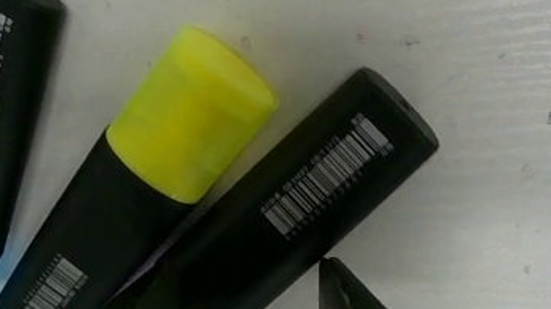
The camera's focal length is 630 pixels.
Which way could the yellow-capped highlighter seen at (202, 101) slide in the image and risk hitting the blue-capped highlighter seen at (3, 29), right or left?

Left.

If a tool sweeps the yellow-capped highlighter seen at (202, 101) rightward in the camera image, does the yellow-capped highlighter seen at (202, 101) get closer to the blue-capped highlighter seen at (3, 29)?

No.

